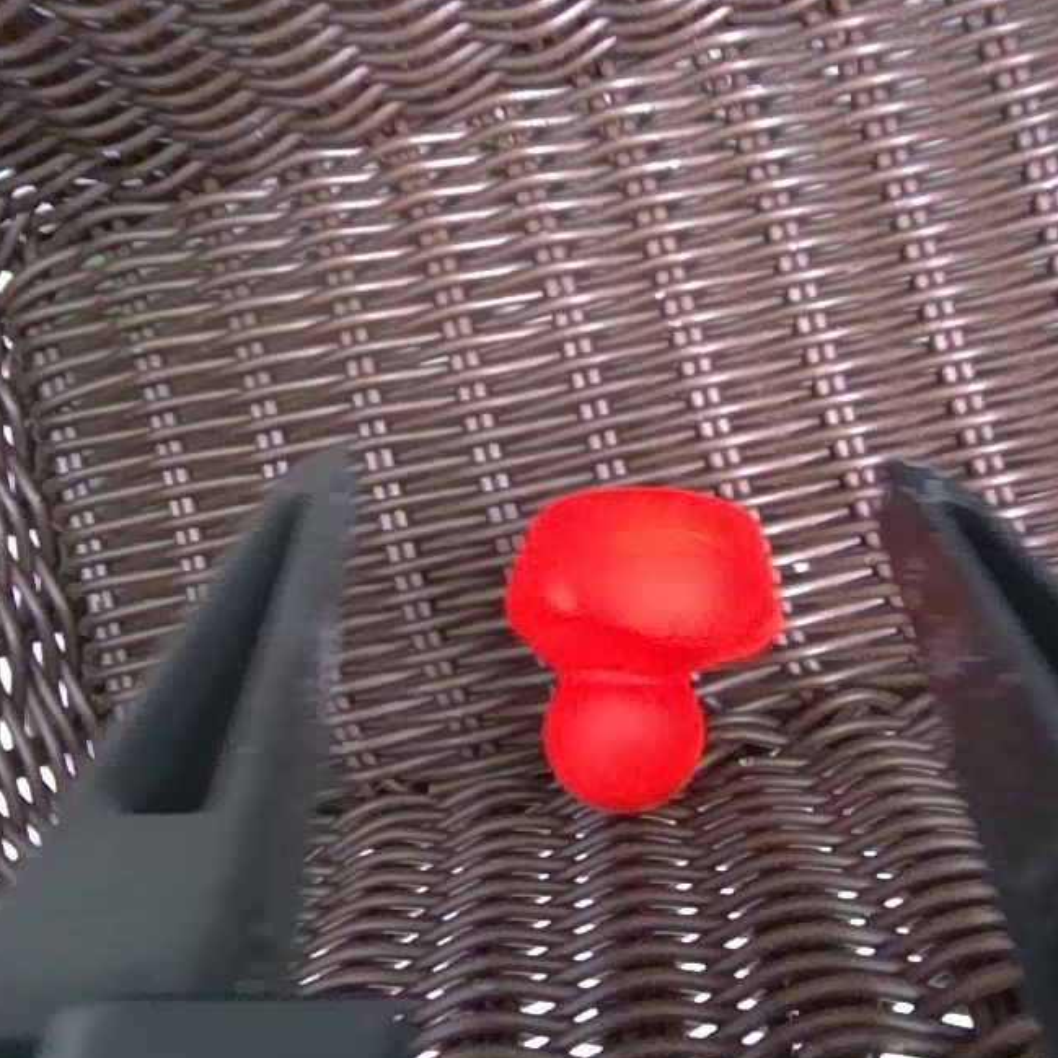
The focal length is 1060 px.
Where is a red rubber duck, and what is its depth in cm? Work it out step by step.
Pixel: (643, 573)
Edge pixels: (612, 488), (691, 772)
Apparent size = sqrt((691 - 612)**2 + (772 - 488)**2) = 295 px
Actual size ~ 4.9 cm
Depth = focal length * actual size / apparent size = 1060 * 4.9 / 295 = 17.6 cm
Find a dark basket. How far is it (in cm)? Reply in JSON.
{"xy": [20, 227], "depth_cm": 20.9}
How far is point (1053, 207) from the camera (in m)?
0.189
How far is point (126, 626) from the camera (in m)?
0.210
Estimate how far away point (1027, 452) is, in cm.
18.9
